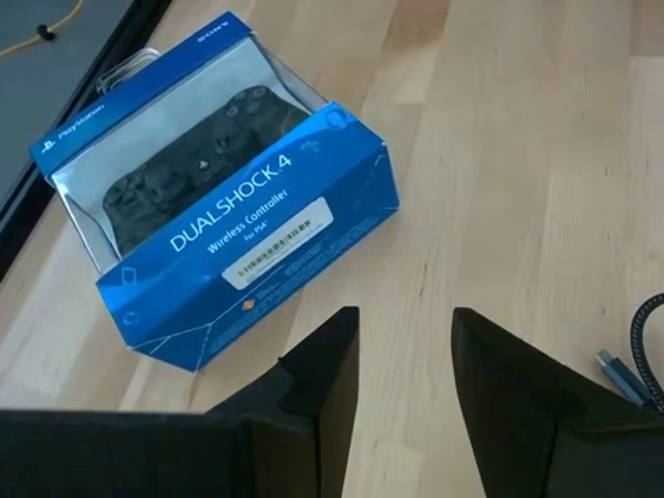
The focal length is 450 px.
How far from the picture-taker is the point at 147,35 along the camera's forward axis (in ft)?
1.488

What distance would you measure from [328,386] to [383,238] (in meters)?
0.232

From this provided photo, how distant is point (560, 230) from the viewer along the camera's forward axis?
0.879 feet

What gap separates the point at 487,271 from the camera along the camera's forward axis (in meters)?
0.268

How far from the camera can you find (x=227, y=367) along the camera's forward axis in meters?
0.281

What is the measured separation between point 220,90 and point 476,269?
8.42 inches

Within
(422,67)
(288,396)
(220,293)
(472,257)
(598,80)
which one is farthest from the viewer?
(422,67)

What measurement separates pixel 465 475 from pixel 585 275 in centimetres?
13.2

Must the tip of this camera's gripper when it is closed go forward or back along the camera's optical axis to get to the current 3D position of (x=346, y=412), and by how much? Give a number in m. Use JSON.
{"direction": "back", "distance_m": 0.022}

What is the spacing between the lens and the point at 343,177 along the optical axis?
0.244 meters

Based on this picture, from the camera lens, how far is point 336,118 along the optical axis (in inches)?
10.28

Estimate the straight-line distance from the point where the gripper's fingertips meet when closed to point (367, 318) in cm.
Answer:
16.6

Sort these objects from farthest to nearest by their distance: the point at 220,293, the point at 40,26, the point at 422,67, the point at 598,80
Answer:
1. the point at 40,26
2. the point at 422,67
3. the point at 598,80
4. the point at 220,293

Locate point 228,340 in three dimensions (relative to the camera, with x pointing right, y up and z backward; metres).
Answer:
(-0.063, -0.057, -0.281)

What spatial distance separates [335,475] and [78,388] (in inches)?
11.05

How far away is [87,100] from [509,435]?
0.439 m

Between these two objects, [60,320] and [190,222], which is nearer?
[190,222]

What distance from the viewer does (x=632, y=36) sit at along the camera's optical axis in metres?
0.321

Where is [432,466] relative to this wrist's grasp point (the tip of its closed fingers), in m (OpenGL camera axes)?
(0.034, -0.093, -0.120)

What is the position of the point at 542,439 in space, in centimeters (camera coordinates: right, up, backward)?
(2.9, -2.6, -5.9)

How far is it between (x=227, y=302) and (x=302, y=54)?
24.8cm

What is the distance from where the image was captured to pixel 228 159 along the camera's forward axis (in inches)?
11.35

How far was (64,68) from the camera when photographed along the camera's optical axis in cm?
201.9

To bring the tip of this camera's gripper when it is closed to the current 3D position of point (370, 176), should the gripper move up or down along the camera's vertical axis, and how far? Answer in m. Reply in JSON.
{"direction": "up", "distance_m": 0.062}

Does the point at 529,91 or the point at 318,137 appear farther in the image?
the point at 529,91

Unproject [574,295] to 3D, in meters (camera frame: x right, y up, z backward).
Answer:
(0.140, -0.027, -0.248)

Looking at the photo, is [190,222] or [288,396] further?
[190,222]
